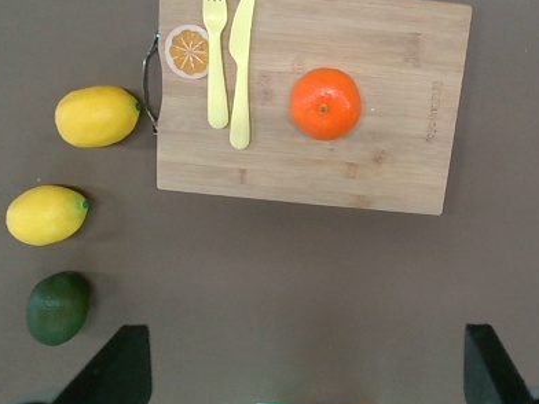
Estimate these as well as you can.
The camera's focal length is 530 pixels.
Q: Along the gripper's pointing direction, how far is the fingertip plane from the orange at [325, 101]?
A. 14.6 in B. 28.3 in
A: A
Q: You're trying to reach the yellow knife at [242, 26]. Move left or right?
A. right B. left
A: B
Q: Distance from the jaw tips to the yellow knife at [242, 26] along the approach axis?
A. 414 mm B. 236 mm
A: A
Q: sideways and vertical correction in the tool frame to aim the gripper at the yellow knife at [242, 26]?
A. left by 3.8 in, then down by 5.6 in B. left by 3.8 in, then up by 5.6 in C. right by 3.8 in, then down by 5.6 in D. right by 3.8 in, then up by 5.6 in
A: B
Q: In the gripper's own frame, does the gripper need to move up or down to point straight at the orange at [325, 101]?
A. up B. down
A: A
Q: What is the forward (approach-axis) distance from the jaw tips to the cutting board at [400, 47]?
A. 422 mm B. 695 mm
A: A
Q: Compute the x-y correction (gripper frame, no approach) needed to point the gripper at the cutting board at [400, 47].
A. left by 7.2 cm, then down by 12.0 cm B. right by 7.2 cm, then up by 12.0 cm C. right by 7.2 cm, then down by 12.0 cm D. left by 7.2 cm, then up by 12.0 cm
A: B
